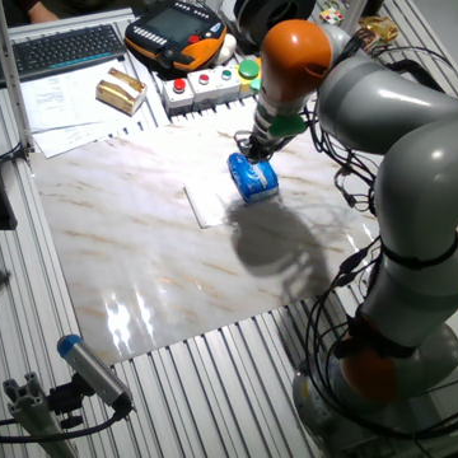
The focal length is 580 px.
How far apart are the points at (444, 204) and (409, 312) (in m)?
0.216
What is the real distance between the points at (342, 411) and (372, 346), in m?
0.284
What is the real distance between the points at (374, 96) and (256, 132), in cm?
43.3
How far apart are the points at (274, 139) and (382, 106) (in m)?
0.417
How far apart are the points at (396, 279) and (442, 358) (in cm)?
20.5
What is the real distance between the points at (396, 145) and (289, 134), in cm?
56.5
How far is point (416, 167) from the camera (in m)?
0.736
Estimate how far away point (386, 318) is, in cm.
91.5
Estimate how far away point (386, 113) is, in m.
0.858
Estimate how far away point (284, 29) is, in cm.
100.6
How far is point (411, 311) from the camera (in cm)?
88.3
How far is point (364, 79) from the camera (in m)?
0.880
